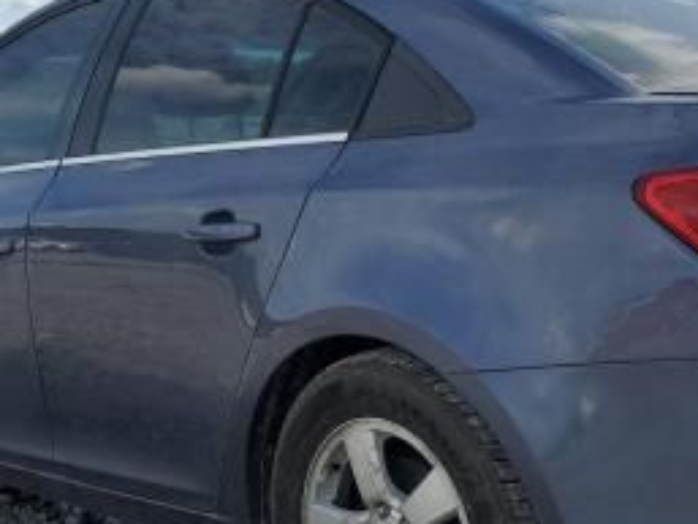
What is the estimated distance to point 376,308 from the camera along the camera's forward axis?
2.72 meters

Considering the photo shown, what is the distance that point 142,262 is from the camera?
3324 millimetres

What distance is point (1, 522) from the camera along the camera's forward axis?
177 inches

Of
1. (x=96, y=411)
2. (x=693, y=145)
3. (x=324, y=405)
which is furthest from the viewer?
(x=96, y=411)

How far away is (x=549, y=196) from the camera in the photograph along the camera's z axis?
2492mm

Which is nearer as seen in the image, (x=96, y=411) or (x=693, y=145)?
(x=693, y=145)

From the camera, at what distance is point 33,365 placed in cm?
376

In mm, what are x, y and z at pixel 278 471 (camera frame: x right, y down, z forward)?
(-148, 441, 2981)

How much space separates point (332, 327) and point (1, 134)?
5.50 ft

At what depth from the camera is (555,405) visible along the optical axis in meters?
2.44

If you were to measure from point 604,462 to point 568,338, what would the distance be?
0.22 m

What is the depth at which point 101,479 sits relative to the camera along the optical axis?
11.7 feet

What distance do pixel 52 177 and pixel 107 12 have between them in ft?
1.55

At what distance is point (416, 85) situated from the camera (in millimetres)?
2856

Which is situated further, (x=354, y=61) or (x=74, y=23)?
(x=74, y=23)

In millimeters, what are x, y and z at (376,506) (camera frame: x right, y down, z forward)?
(55, 494, 2839)

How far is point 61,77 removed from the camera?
12.8 ft

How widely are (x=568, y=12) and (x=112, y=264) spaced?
125cm

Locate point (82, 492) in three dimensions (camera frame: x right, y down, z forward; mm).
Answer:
(-682, 594, 3660)

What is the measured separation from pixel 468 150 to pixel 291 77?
2.08 feet

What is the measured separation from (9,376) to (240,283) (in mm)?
1108

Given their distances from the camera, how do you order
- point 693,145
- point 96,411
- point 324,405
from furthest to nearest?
point 96,411 > point 324,405 > point 693,145

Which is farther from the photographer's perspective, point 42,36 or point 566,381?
point 42,36
